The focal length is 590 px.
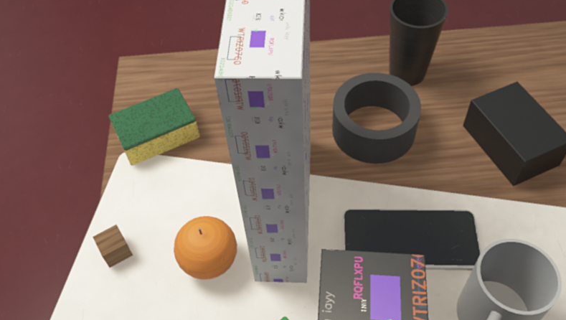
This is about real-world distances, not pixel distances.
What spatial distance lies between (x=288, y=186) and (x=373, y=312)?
0.125 m

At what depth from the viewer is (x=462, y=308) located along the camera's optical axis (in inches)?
22.43

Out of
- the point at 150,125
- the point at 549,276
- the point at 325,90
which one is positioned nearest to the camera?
the point at 549,276

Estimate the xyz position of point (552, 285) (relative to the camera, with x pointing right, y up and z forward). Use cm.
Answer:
(23.7, -11.1, 52.4)

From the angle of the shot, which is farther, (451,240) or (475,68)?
(475,68)

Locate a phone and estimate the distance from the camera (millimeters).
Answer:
[415,234], 633 millimeters

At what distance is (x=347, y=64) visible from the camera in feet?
2.604

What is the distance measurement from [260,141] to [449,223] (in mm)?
306

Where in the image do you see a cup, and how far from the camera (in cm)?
[414,39], 69.0 cm

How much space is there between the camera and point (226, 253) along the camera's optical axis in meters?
0.589

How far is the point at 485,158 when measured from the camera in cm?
69.7

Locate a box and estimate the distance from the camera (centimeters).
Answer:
(516,133), 65.5 centimeters

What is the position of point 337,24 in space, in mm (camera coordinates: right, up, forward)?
(166, 411, 1796)

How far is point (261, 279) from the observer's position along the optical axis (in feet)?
2.012

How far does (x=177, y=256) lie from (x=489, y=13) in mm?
1510

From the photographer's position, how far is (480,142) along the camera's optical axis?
0.700m

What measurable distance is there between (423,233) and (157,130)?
324 millimetres

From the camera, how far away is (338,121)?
68.1 cm

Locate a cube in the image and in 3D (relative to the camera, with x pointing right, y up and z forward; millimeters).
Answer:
[112,246], at (-179, -91, 619)

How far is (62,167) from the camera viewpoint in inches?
60.26

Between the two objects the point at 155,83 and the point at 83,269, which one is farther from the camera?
the point at 155,83
